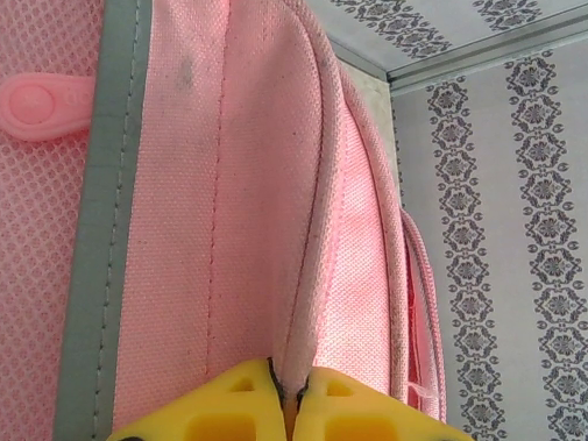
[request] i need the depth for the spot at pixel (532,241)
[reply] 722 mm
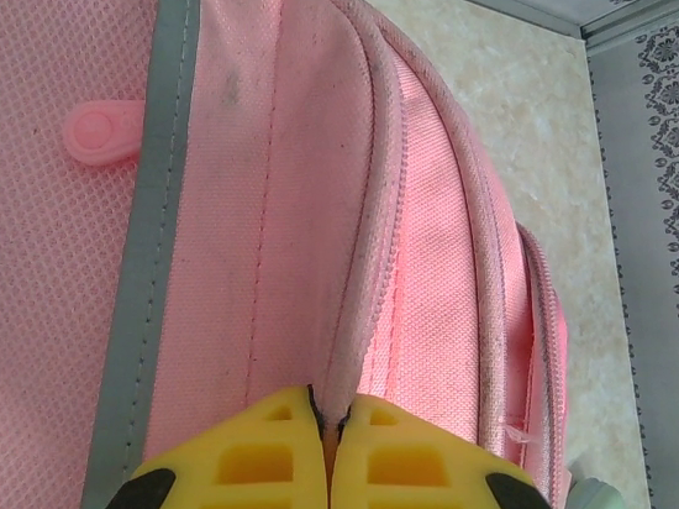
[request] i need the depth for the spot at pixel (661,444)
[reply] 712 mm
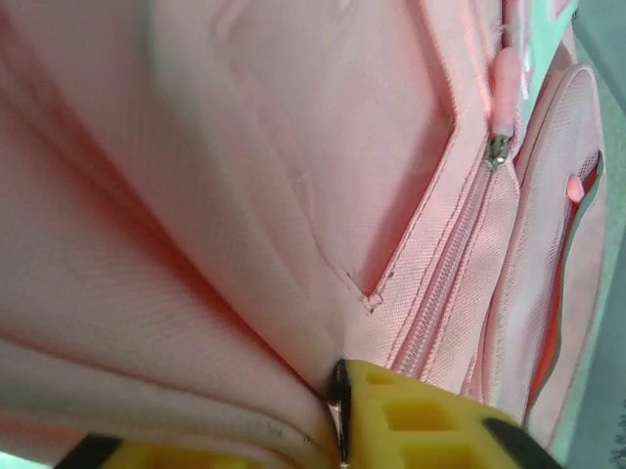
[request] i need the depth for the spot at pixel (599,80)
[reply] 491 mm
